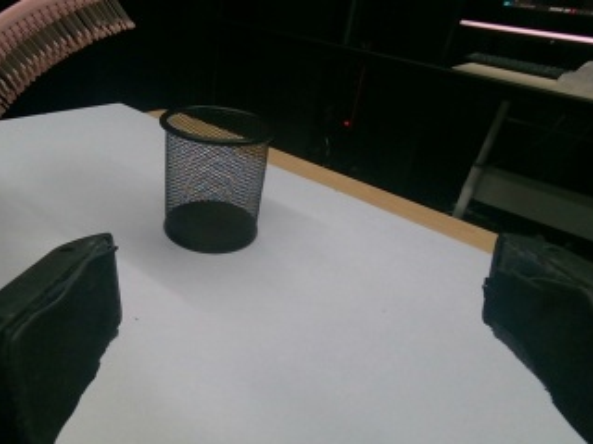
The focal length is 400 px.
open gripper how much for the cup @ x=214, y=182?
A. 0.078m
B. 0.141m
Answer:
A.
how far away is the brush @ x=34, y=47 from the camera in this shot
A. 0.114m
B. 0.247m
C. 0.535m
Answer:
B.
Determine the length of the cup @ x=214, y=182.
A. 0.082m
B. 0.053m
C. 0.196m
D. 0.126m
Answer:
D.
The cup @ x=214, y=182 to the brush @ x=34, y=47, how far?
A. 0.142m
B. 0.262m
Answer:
A.
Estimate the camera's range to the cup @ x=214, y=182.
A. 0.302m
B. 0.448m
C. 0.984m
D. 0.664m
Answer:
A.
